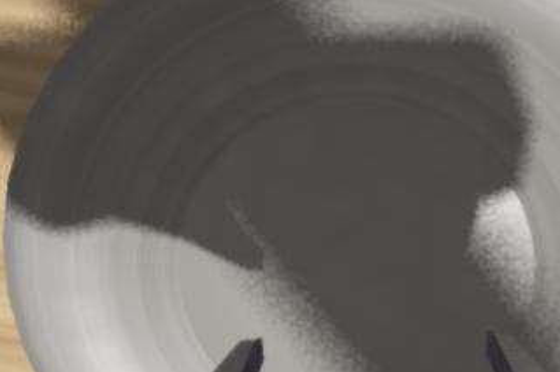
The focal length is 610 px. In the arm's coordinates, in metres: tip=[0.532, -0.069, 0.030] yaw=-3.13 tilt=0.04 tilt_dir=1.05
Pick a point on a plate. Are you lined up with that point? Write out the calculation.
Plate: at (357, 234)
Where the gripper would land: (375, 281)
Error right in the picture ≈ -0.005 m
Error up in the picture ≈ 0.014 m
Picture right, in the arm's axes = (cos(yaw), sin(yaw)) = (cos(-3.13), sin(-3.13)) = (-1.000, -0.012)
Picture up, in the arm's axes = (-sin(yaw), cos(yaw)) = (0.012, -1.000)
Move = error right · picture right + error up · picture up = -0.005 · (-1.000, -0.012) + 0.014 · (0.012, -1.000) = (0.005, -0.014) m
New position = tip + move = (0.532, -0.069) + (0.005, -0.014) = (0.537, -0.083) m
Distance to move = √(0.005² + (-0.014)²) = 0.015 m
Lined up (within 0.02 m)? 0.015 < 0.02, so yes
